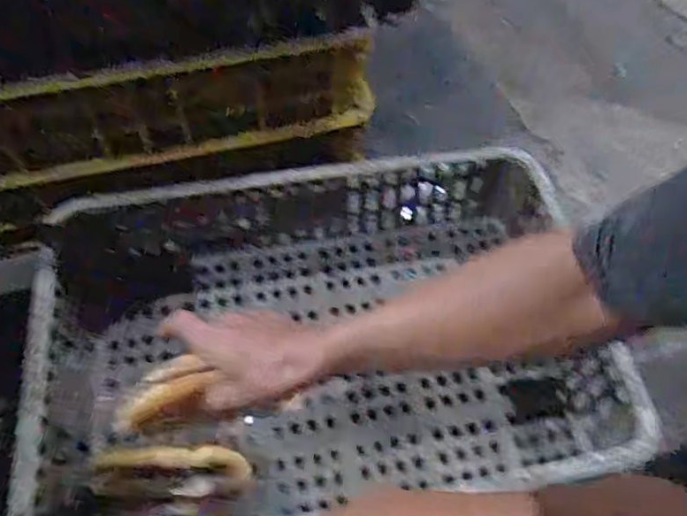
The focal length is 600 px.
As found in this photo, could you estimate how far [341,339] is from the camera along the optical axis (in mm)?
427

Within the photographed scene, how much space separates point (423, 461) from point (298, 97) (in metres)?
0.468

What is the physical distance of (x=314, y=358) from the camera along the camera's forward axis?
431 mm

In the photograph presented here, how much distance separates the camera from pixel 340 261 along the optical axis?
32.56 inches

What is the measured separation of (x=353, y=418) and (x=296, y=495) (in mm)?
107

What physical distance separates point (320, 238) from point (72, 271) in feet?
1.029

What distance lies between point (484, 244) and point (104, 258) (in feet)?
1.651

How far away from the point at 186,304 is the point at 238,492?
25.7 cm

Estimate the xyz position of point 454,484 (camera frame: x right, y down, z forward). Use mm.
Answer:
(125, 253, 663)

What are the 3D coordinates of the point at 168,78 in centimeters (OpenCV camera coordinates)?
(-20.0, -20.6, 70.3)

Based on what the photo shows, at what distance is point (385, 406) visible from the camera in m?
0.716

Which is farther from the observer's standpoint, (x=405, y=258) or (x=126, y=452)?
(x=405, y=258)

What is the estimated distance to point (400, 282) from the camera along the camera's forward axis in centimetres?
79.6

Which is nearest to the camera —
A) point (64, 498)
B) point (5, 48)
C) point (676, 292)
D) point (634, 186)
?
point (676, 292)

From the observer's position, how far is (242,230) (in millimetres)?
821

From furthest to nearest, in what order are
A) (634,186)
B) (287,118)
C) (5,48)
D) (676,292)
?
(634,186) > (287,118) > (5,48) > (676,292)

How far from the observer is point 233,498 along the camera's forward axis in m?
0.635

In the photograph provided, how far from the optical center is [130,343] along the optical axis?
2.495 ft

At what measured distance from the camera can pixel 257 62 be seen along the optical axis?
0.720m

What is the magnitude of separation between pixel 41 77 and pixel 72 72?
1.26 inches

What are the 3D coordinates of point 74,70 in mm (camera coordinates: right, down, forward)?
(-289, -202, 667)

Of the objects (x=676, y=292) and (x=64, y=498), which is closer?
(x=676, y=292)

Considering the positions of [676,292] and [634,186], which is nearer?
[676,292]
